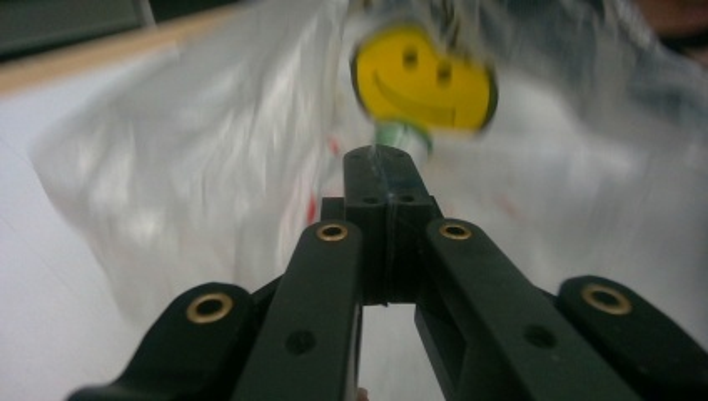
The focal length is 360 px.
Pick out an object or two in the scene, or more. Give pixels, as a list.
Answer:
- yellow smiley (423, 79)

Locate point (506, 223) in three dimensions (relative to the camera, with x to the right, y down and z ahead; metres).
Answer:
(0.104, 0.015, 0.246)

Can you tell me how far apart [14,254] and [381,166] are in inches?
8.41

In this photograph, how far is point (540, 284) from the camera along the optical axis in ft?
0.698

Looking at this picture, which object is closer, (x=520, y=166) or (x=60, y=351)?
(x=60, y=351)

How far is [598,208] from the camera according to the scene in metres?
0.265

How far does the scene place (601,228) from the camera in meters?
0.250

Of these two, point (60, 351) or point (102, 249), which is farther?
point (102, 249)

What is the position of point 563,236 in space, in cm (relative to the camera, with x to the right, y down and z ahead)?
(14.0, 2.4, 24.1)

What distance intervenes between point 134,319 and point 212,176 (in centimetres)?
10.7

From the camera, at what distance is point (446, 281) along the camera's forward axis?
2.74 inches

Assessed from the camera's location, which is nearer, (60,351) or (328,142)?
(60,351)

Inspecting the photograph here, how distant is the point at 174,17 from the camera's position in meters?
1.550

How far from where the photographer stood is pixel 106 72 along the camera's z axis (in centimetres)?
34.5

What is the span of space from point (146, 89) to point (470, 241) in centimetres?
33.6

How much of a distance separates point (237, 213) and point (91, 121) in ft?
0.534

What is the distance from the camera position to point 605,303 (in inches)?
2.50

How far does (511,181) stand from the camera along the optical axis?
0.916 ft
